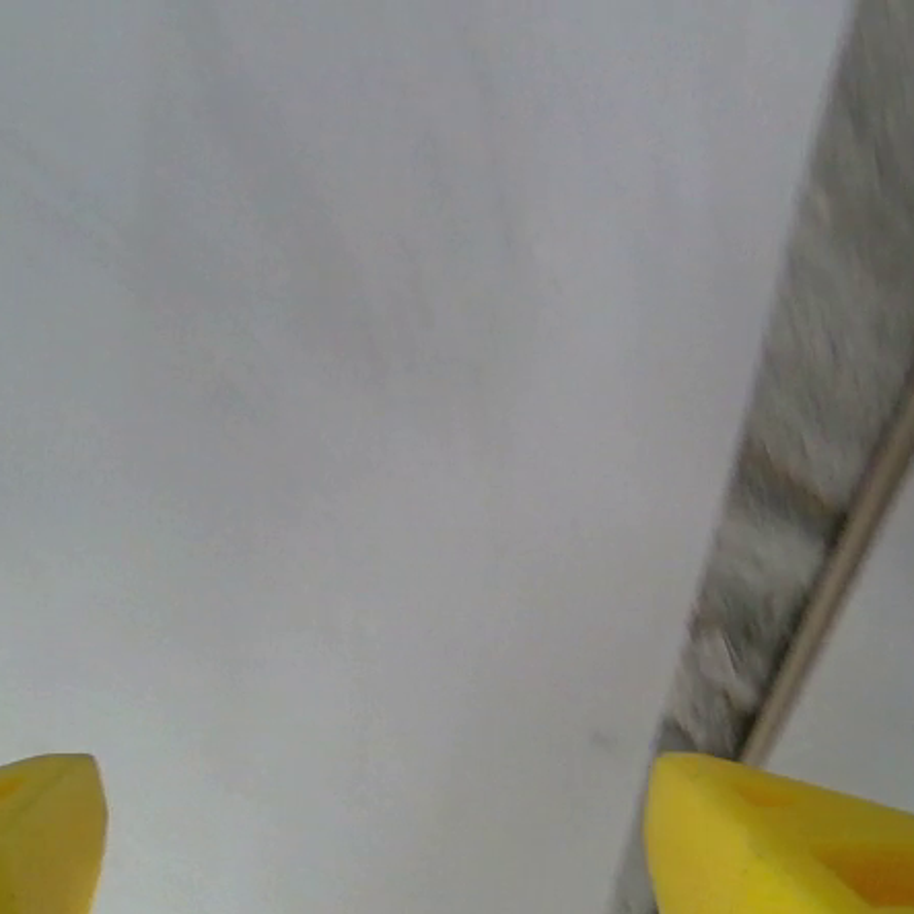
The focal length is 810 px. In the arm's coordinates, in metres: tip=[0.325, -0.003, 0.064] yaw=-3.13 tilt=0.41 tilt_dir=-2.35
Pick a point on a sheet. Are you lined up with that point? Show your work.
Sheet: pixel (272, 412)
Going straight down, the gripper lands at: (287, 651)
Offset right in the picture ≈ -0.002 m
Offset up in the picture ≈ 0.042 m
Picture right, in the arm's axes = (cos(yaw), sin(yaw)) = (cos(-3.13), sin(-3.13)) = (-1.000, -0.012)
Picture up, in the arm's axes = (-sin(yaw), cos(yaw)) = (0.012, -1.000)
Move = offset right · picture right + offset up · picture up = -0.002 · (-1.000, -0.012) + 0.042 · (0.012, -1.000) = (0.003, -0.042) m
Target = tip + move = (0.325, -0.003) + (0.003, -0.042) = (0.328, -0.045) m
Length of the move = √(0.003² + (-0.042)²) = 0.042 m
Lined up (within 0.02 m)? 0.042 ≥ 0.02, so no
